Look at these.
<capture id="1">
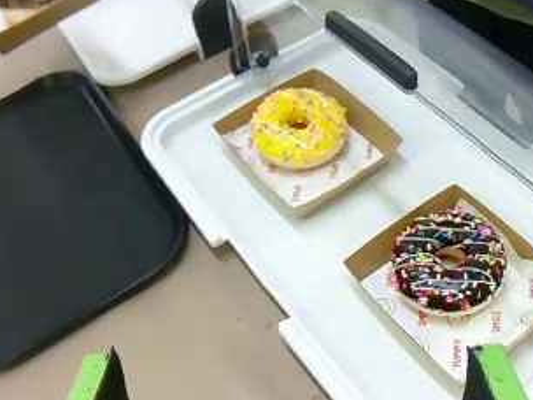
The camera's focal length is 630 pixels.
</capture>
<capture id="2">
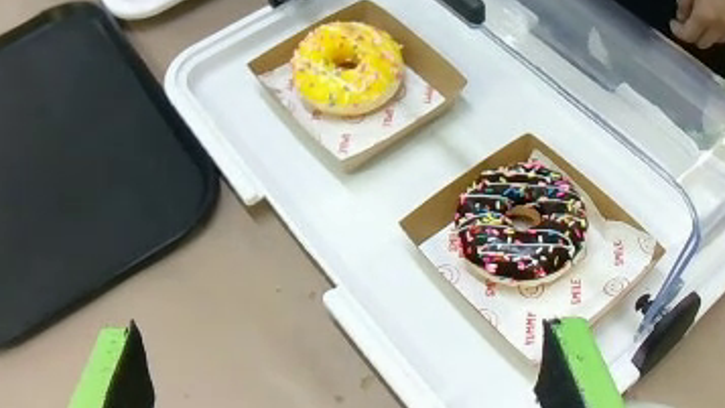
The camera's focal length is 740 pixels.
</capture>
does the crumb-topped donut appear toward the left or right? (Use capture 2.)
Right

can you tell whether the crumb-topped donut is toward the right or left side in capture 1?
Right

